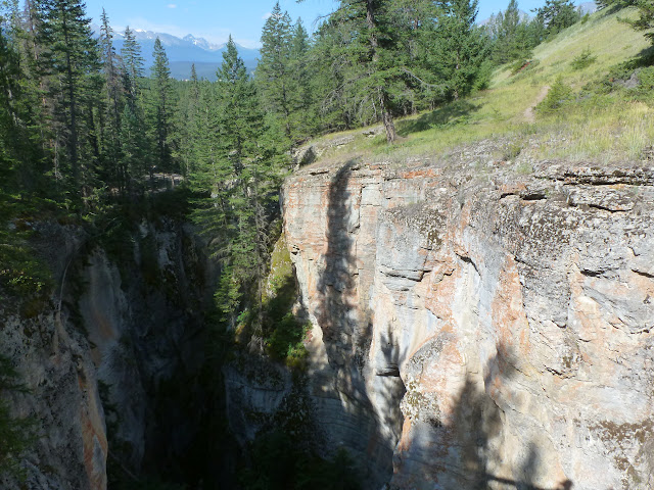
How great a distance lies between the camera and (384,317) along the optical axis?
1272cm

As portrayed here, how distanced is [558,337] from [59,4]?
27.9 m

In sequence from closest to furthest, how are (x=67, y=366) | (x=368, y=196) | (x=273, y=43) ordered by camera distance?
1. (x=67, y=366)
2. (x=368, y=196)
3. (x=273, y=43)

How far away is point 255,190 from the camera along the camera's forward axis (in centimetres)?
1808

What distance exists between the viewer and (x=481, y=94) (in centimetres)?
2352

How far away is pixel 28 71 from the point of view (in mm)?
25312

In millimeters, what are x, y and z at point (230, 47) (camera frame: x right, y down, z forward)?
(-6943, -14216, 24375)

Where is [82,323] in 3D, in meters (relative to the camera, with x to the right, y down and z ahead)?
(-10.97, 3.50, 15.20)

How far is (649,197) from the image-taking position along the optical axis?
18.0 ft

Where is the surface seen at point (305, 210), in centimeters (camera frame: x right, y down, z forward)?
(-110, -172, 1705)

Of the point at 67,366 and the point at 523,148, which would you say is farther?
the point at 67,366

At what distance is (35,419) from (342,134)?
21.7 m

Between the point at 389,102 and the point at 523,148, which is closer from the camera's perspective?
the point at 523,148

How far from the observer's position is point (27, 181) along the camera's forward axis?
44.7ft

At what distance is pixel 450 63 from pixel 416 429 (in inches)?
858

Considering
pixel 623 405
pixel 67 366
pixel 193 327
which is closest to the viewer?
pixel 623 405

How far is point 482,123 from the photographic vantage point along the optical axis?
15.2 metres

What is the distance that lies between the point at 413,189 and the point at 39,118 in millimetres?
22082

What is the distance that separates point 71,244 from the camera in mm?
12688

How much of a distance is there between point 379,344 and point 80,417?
10218mm

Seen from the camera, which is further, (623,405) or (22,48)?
(22,48)

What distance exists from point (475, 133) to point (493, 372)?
853 cm

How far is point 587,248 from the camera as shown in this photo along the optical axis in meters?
5.91
